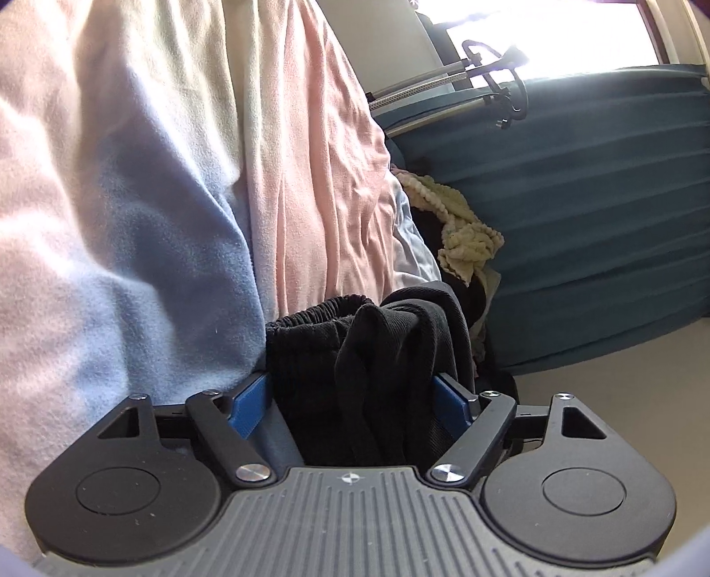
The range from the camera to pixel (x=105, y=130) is 0.10 m.
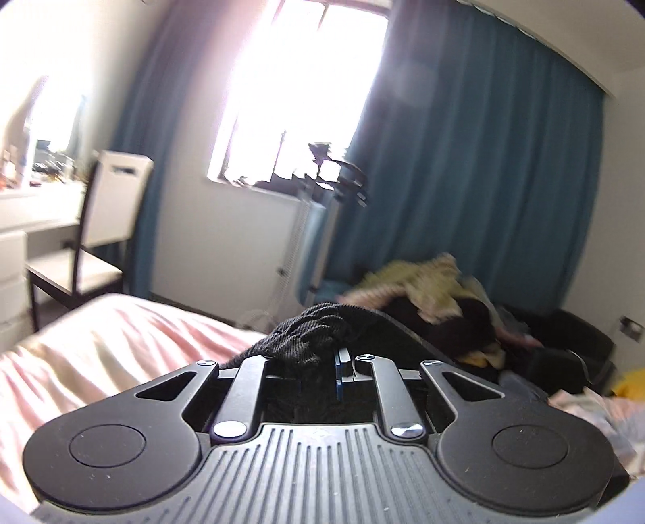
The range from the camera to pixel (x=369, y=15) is 1.30 m.
